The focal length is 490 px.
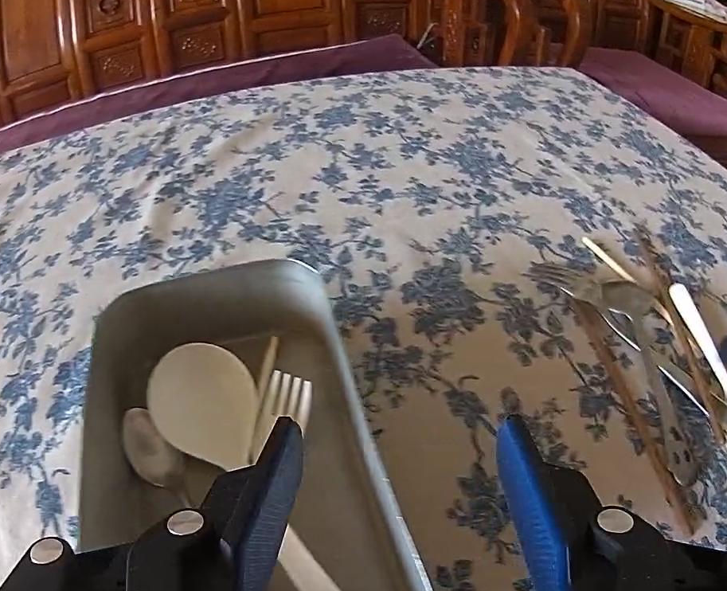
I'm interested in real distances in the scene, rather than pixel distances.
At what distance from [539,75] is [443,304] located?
1.776 feet

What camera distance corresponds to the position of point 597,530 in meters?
0.066

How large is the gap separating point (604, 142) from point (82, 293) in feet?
1.761

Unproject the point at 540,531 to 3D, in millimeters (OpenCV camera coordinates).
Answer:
(30, 41, 73)

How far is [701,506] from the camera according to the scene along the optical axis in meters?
0.190

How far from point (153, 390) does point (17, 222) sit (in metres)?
0.337

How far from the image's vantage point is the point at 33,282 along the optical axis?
33.5 centimetres

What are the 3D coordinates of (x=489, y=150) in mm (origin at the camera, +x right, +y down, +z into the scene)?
(123, -144, 461)

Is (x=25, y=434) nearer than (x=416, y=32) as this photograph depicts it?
Yes

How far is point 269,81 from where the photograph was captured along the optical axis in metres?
0.961

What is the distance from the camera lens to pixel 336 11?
3.678 feet

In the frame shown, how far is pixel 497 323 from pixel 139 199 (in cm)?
33.4

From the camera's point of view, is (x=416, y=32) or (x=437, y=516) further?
(x=416, y=32)

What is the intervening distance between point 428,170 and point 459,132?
0.093 meters

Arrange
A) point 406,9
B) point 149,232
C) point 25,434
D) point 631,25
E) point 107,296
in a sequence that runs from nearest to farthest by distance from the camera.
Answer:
point 25,434 → point 107,296 → point 149,232 → point 406,9 → point 631,25

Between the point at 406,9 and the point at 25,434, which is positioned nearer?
the point at 25,434

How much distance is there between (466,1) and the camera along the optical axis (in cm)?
86.0

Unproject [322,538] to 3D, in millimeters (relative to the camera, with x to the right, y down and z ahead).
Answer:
(-20, 108, 199)

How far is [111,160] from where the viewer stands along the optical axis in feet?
1.595

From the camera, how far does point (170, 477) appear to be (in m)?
0.215

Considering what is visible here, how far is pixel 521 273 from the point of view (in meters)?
0.325

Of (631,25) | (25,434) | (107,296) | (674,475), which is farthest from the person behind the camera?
(631,25)

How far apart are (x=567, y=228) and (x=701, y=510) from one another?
0.240 meters
